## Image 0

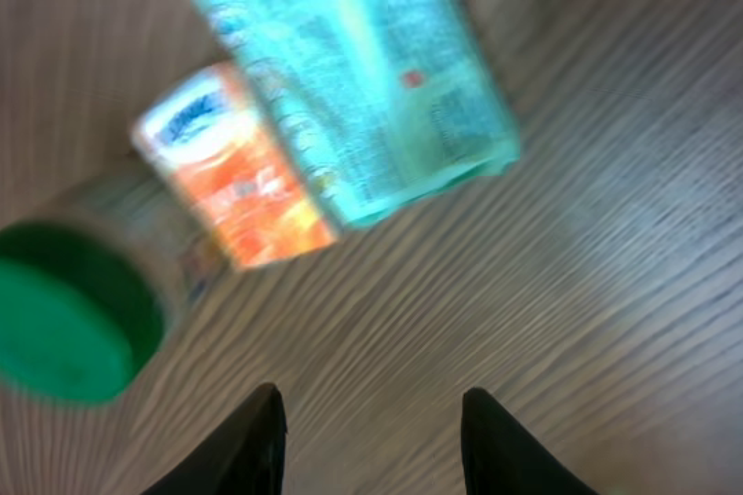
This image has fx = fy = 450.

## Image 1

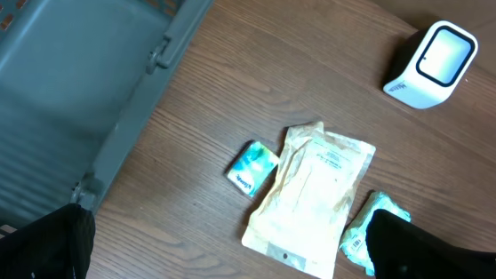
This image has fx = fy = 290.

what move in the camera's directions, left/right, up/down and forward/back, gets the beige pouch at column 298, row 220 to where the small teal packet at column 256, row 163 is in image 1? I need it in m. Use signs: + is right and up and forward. [-0.06, +0.09, +0.00]
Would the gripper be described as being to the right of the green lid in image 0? Yes.
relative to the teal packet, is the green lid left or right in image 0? left
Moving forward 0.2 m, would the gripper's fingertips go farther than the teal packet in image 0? Yes.
